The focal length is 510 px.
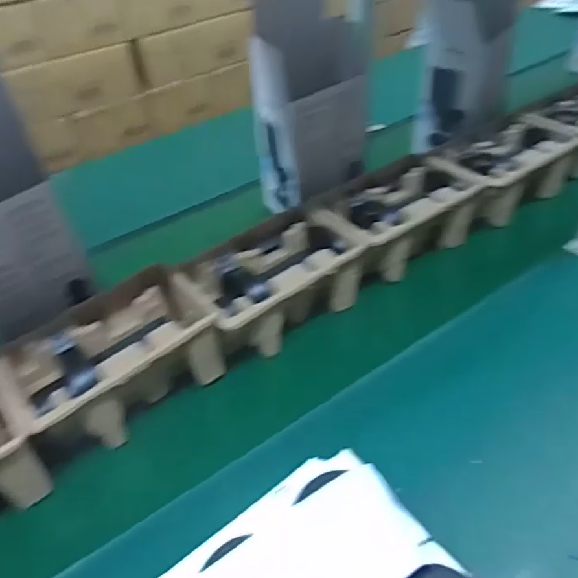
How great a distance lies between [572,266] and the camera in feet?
2.553

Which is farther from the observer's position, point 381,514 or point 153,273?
point 153,273

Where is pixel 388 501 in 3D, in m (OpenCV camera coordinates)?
(0.090, 0.192, 0.466)

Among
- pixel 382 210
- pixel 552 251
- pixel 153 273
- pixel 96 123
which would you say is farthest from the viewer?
pixel 96 123

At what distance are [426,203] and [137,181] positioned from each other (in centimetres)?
59.9

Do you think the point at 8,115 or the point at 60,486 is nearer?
the point at 60,486

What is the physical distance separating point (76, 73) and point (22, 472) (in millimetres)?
1466

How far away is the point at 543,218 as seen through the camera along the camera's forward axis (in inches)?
35.24

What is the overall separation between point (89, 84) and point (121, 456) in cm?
142.3

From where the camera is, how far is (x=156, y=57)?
176.0 cm

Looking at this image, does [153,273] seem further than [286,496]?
Yes

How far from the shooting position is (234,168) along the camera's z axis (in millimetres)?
1093

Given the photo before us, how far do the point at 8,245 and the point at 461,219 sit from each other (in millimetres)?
621

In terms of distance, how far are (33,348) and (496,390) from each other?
2.264 ft

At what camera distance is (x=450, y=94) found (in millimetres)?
945

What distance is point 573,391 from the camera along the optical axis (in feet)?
2.448

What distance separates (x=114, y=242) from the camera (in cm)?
101.7

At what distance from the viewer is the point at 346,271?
684mm

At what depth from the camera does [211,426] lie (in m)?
0.695

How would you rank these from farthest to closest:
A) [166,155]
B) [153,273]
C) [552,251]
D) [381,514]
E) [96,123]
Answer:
1. [96,123]
2. [166,155]
3. [552,251]
4. [153,273]
5. [381,514]

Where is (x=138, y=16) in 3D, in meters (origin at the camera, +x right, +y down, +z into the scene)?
(-0.515, -0.931, 1.724)

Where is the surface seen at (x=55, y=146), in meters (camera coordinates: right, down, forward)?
(-0.767, -0.469, 1.657)

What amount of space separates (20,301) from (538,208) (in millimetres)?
830
